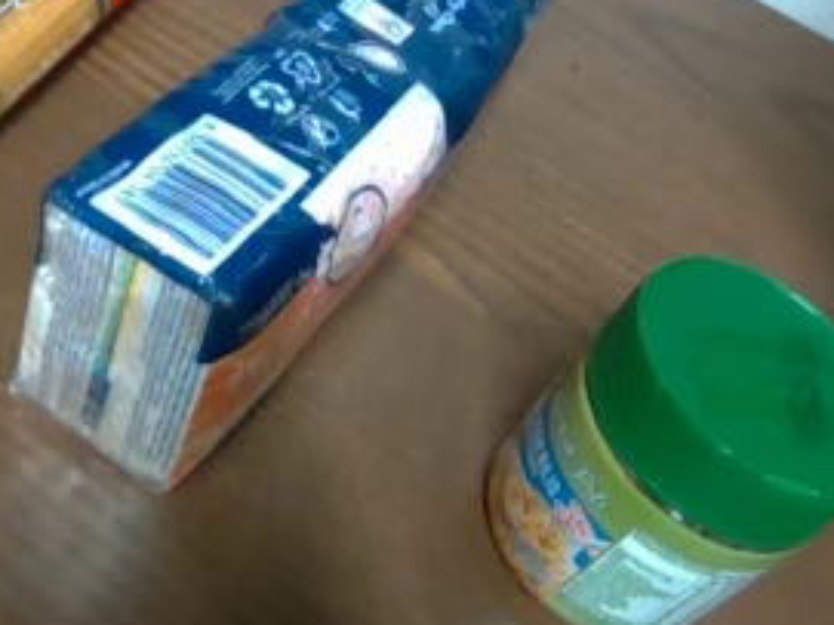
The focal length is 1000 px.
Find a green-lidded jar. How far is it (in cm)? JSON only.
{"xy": [681, 463], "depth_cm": 21.5}
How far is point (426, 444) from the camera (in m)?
0.287
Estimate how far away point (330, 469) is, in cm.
27.1
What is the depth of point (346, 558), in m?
0.254
